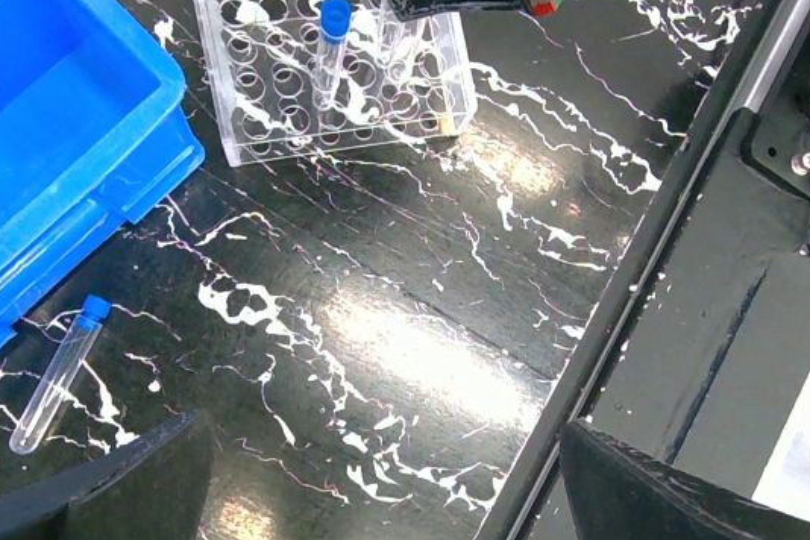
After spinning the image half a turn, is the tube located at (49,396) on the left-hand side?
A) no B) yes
A) no

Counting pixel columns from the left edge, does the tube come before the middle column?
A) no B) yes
B) yes

